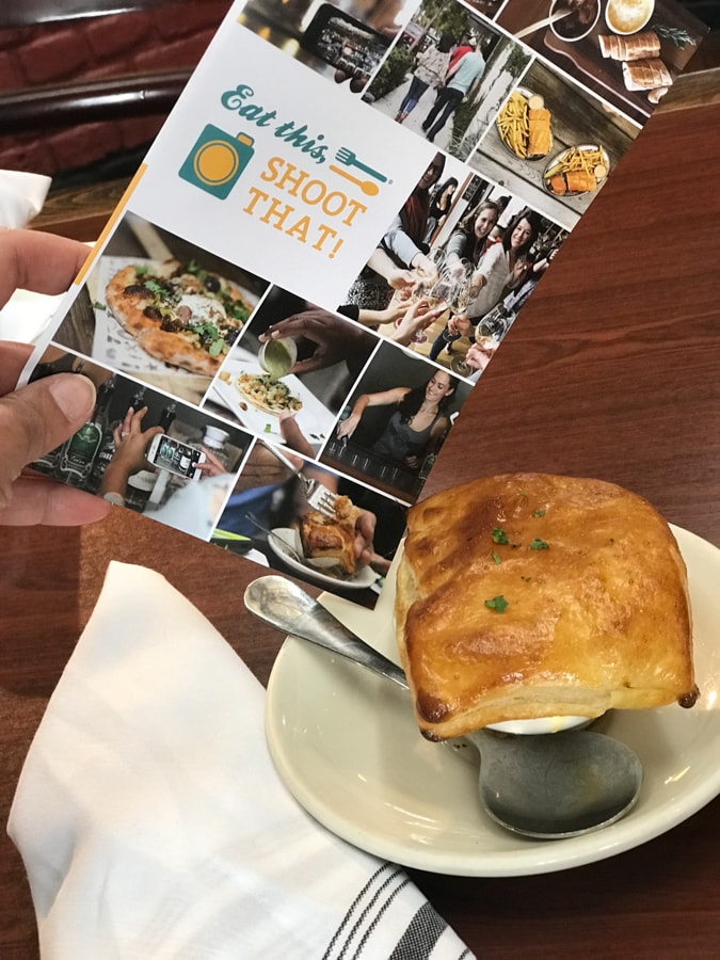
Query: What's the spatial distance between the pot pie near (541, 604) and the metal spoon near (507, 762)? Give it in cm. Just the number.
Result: 6.7
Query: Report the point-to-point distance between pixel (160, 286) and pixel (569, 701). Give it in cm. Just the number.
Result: 20.7
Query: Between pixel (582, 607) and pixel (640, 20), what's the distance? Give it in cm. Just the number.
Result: 20.2
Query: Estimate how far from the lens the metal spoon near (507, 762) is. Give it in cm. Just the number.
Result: 41.3
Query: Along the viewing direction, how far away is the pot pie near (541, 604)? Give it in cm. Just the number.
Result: 38.4
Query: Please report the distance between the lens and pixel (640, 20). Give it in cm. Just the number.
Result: 39.1
